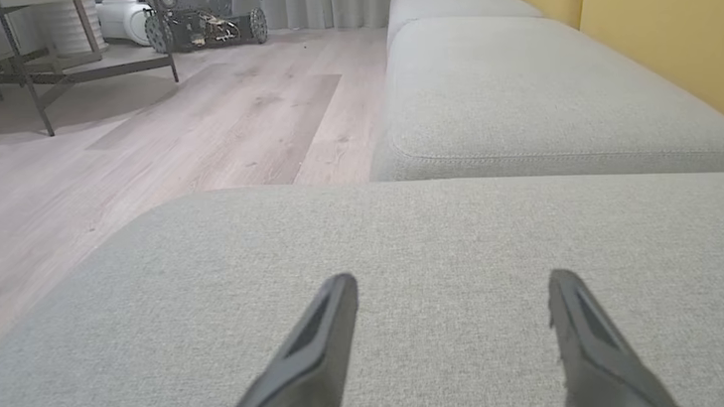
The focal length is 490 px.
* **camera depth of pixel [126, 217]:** 129.8 cm.
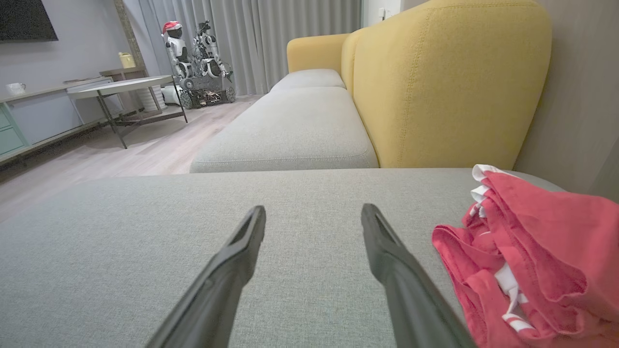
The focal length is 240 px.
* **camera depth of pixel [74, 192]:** 50.1 cm.
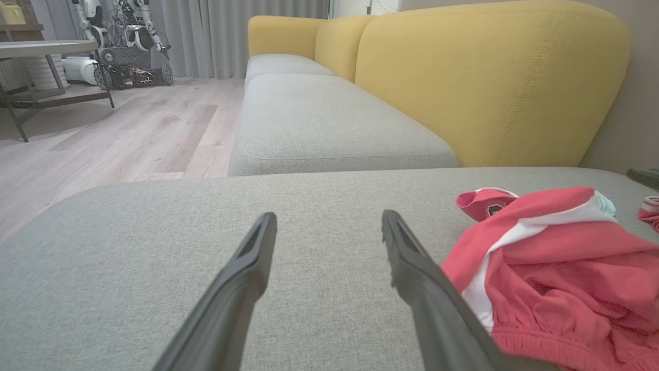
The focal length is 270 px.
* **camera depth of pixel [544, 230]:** 20.5 cm.
